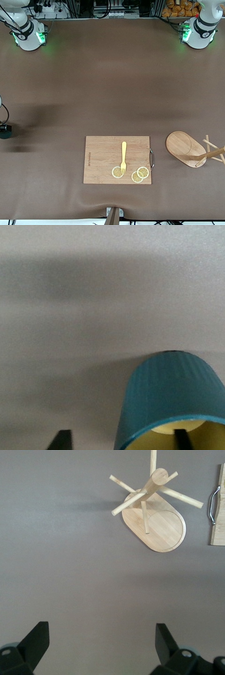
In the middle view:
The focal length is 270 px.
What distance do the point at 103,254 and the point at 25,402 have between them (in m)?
0.138

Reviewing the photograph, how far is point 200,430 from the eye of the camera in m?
0.208

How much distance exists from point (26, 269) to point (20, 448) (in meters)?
0.157

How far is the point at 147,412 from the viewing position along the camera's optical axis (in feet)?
0.425

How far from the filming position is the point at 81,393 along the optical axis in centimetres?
22.6

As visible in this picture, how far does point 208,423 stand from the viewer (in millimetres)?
209

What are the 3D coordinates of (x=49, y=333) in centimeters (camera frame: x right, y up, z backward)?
(-4.8, 0.3, -21.4)

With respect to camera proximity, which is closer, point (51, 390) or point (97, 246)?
point (97, 246)

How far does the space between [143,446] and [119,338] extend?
0.275 ft

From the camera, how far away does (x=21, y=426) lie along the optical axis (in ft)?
0.794

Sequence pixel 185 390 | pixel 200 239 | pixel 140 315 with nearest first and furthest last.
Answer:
pixel 185 390
pixel 200 239
pixel 140 315

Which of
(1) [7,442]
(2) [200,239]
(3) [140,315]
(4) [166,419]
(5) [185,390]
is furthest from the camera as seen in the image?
(1) [7,442]

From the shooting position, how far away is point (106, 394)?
0.224 meters

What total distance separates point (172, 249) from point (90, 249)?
5.8 cm

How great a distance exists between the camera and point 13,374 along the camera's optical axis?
0.229m

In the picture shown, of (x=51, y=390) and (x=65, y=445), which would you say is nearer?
(x=65, y=445)

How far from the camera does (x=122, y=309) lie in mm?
202

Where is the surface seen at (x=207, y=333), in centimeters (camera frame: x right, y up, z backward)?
(7.2, 0.3, -19.8)

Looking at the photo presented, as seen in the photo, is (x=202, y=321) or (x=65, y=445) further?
(x=202, y=321)

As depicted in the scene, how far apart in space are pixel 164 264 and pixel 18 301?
0.365ft

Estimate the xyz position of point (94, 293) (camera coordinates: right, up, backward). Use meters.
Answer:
(-0.013, 0.032, -0.201)

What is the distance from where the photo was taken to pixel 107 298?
0.659 feet

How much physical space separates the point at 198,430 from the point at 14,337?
0.164 metres
